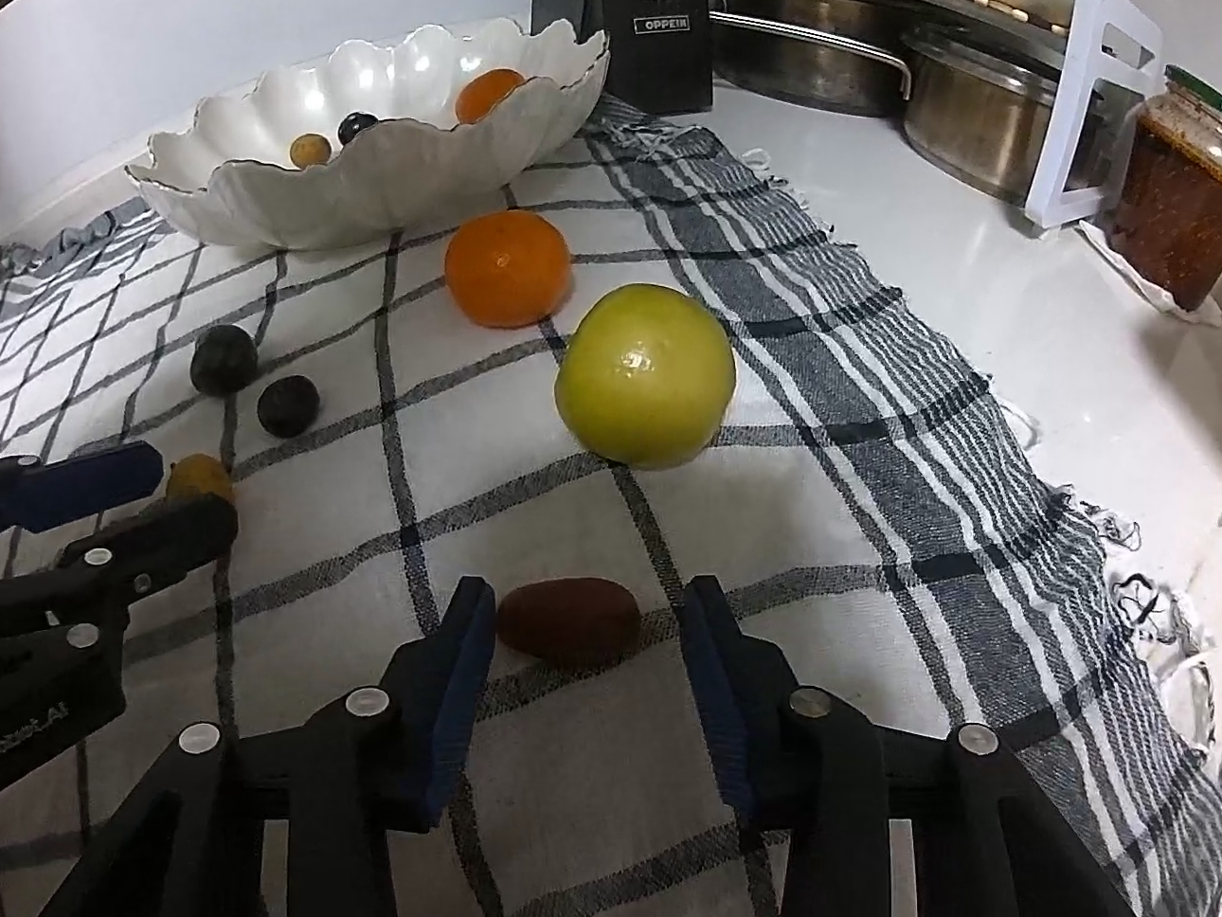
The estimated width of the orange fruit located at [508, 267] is 0.044 m.
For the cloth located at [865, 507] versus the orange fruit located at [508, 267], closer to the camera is the cloth.
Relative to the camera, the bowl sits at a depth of 0.179 m.
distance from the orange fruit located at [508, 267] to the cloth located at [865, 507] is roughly 0.135 m
